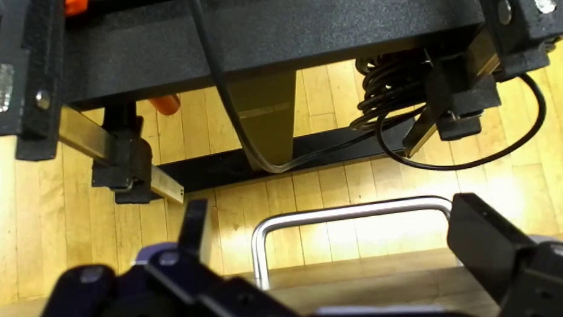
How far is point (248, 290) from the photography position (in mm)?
95

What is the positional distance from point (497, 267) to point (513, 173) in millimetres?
955

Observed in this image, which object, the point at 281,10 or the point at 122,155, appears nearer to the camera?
the point at 281,10

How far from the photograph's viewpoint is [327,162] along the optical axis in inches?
35.52

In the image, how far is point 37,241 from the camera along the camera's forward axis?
945 millimetres

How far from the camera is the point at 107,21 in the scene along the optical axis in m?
0.205

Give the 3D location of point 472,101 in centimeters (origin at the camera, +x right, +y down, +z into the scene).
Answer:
(9.5, -2.9, 23.1)

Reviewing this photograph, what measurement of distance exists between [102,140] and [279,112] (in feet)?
1.019

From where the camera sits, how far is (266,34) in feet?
0.664

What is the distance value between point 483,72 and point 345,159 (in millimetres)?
695

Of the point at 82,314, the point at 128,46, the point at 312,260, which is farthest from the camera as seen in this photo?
the point at 312,260

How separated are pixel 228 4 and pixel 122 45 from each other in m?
0.053

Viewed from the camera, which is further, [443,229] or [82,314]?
[443,229]

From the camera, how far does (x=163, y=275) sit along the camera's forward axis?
0.348 ft

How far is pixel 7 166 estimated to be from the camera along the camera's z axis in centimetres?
97.4

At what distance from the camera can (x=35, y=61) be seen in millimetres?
157

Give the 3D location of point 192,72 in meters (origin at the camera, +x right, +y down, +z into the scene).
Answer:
(-0.040, -0.039, 0.198)

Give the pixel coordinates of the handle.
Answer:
(351, 211)
